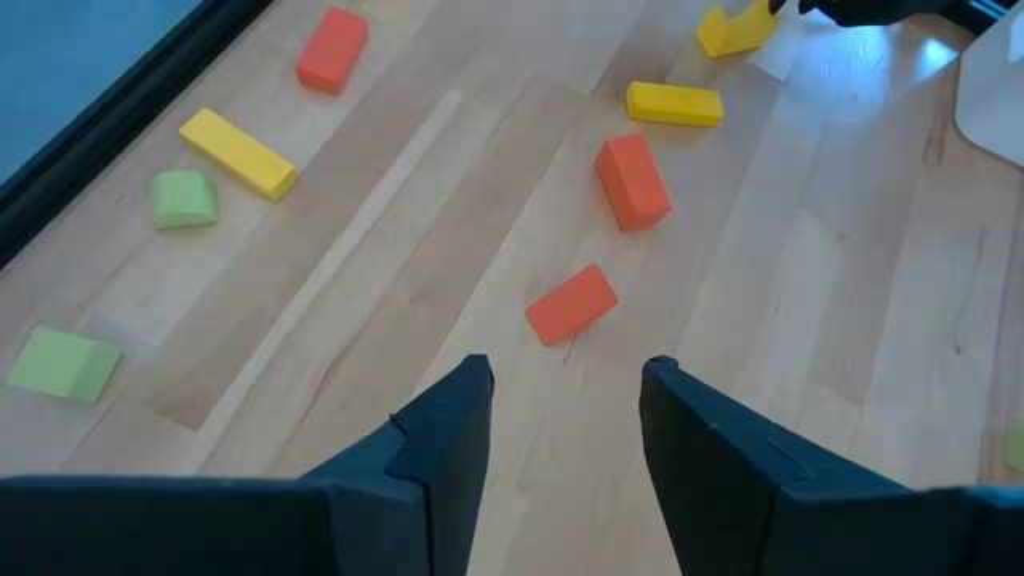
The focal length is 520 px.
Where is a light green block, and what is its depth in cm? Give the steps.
Pixel: (66, 362)
Edge pixels: (56, 396), (72, 334)
Span in pixels = sqrt((72 - 56)^2 + (396 - 334)^2) = 64 px
Real span ≈ 3.1 cm
Distance = focal length * real span / span in pixels = 520 * 3.1 / 64 = 25.2 cm
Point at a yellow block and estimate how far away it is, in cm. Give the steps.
Pixel: (247, 159)
Edge pixels: (189, 120), (289, 186)
Span in pixels = sqrt((289 - 189)^2 + (186 - 120)^2) = 120 px
Real span ≈ 7.6 cm
Distance = focal length * real span / span in pixels = 520 * 7.6 / 120 = 32.9 cm
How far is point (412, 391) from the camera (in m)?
0.315
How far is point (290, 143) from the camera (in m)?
0.352
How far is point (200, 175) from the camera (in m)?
0.320
